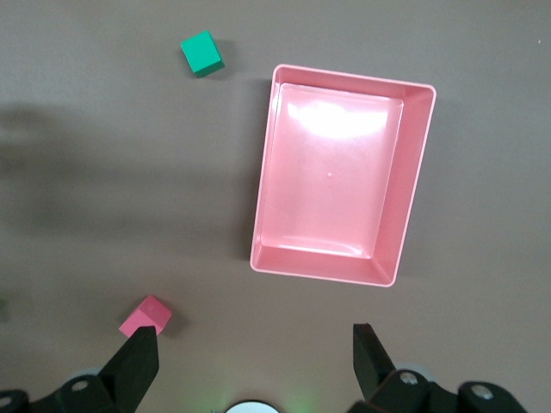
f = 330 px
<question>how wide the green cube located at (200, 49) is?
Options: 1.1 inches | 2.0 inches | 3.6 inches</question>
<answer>2.0 inches</answer>
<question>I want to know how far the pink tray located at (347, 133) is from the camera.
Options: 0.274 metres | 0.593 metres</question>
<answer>0.593 metres</answer>
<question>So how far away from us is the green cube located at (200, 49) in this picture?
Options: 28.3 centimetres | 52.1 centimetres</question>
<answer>52.1 centimetres</answer>
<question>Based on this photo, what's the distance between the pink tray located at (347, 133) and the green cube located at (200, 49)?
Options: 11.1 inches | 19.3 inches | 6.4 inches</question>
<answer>11.1 inches</answer>
